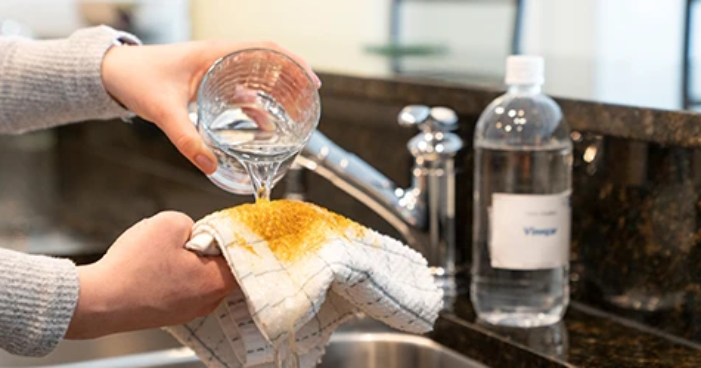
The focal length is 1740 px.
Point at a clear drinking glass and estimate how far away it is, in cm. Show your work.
Pixel: (256, 117)
Opposite edges: (242, 192), (267, 49)
Apparent size = sqrt((267 - 242)^2 + (192 - 49)^2) = 145 px
Actual size: about 11.3 cm
Distance from the camera = focal length * actual size / apparent size = 1740 * 11.3 / 145 = 135.6 cm
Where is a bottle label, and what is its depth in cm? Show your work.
Pixel: (530, 231)
Opposite edges: (490, 241), (570, 219)
Apparent size = sqrt((570 - 490)^2 + (241 - 219)^2) = 83 px
Actual size: about 7.0 cm
Distance from the camera = focal length * actual size / apparent size = 1740 * 7.0 / 83 = 146.7 cm
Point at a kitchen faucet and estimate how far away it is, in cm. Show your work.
Pixel: (402, 203)
Opposite edges: (315, 132), (455, 220)
Apparent size = sqrt((455 - 315)^2 + (220 - 132)^2) = 165 px
Actual size: about 15.7 cm
Distance from the camera = focal length * actual size / apparent size = 1740 * 15.7 / 165 = 165.6 cm
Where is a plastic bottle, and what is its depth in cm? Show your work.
Pixel: (521, 204)
Opposite edges: (518, 325), (524, 56)
Apparent size = sqrt((524 - 518)^2 + (325 - 56)^2) = 269 px
Actual size: about 23.6 cm
Distance from the camera = focal length * actual size / apparent size = 1740 * 23.6 / 269 = 152.7 cm
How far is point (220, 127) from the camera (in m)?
1.35
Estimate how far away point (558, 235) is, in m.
1.48
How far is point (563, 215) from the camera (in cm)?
148.7
